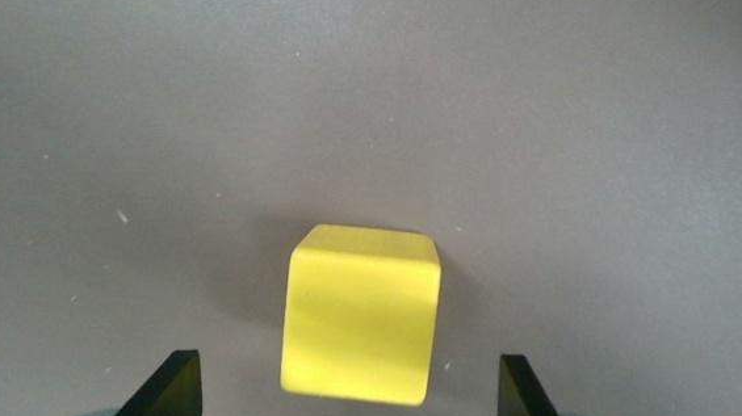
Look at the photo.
### How much distance separates the camera from the block? Answer in inches. A rough figure will do.
about 6in

### To aim the TCP right at the block, is that up or down in the image?
up

